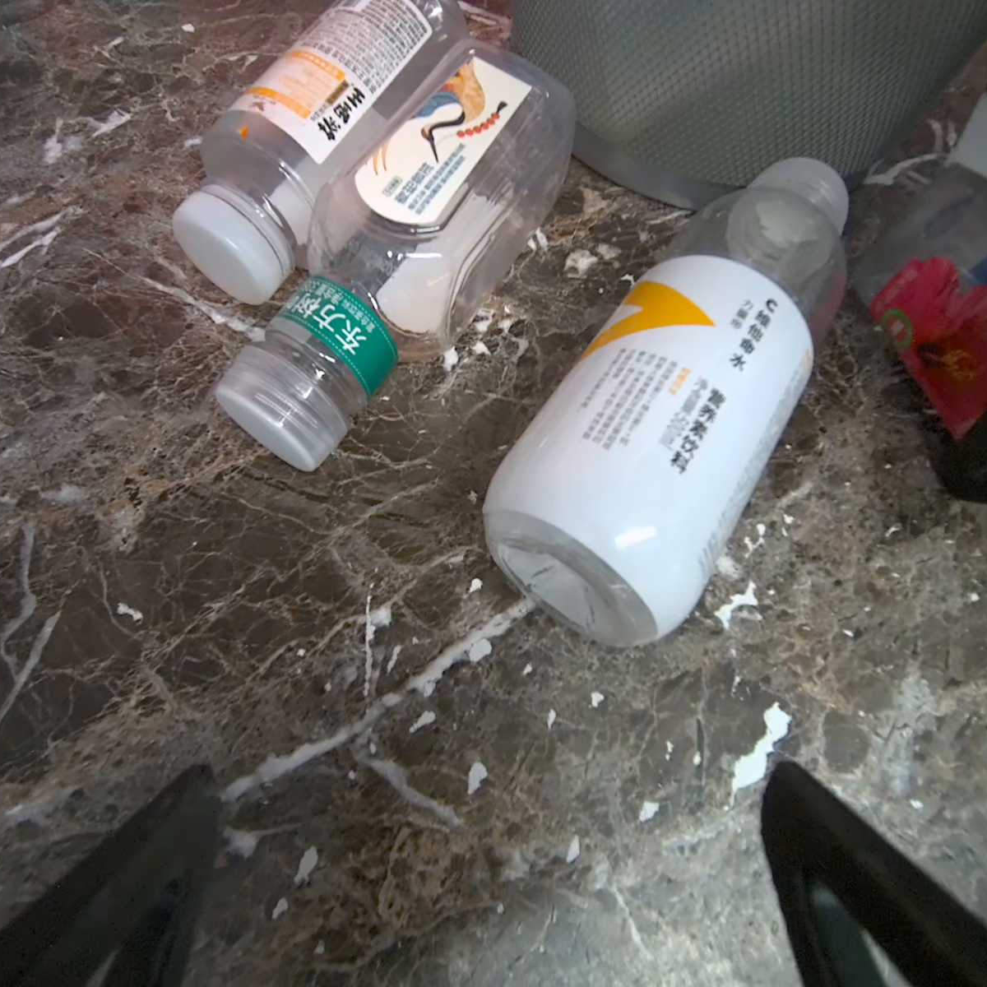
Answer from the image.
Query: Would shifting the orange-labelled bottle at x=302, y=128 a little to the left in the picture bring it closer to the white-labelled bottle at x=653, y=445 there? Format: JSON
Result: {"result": "no"}
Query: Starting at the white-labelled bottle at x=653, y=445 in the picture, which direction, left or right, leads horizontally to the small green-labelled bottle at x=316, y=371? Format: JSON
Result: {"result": "left"}
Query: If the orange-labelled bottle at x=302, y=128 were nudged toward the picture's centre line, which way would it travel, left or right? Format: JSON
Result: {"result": "right"}
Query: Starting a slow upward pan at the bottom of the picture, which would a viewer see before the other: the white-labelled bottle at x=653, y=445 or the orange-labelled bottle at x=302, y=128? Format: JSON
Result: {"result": "the white-labelled bottle"}
